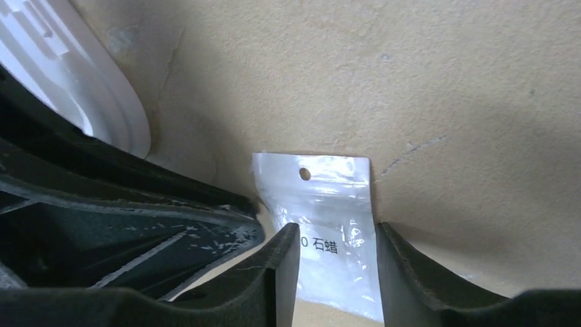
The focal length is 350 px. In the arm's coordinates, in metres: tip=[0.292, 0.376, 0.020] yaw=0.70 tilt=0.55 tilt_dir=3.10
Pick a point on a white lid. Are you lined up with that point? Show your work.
White lid: at (53, 56)
Going straight down, the gripper lands at: (346, 217)
Offset right in the picture ≈ -0.147 m
Offset up in the picture ≈ 0.063 m
Picture right, in the arm's axes = (cos(yaw), sin(yaw)) = (cos(0.70), sin(0.70)) = (0.765, 0.644)
Picture up, in the arm's axes = (-sin(yaw), cos(yaw)) = (-0.644, 0.765)
Move = offset right × picture right + offset up × picture up = -0.147 × (0.765, 0.644) + 0.063 × (-0.644, 0.765) = (-0.153, -0.046) m
Goal = tip + move = (0.292, 0.376) + (-0.153, -0.046) = (0.139, 0.330) m
Length of the move = √((-0.153)² + (-0.046)²) = 0.160 m
Lined up (within 0.02 m)? 0.160 ≥ 0.02, so no
